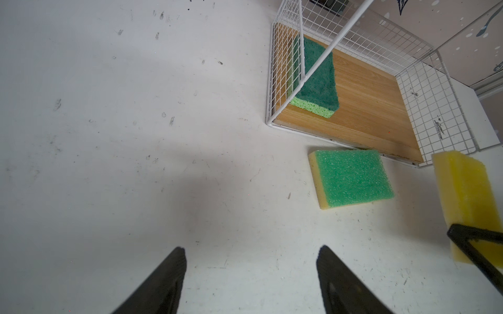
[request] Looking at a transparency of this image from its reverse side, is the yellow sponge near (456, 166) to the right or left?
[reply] Left.
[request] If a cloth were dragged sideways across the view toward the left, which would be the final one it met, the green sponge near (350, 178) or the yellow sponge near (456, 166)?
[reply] The green sponge.
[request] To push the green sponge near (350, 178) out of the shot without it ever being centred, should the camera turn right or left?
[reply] Left.
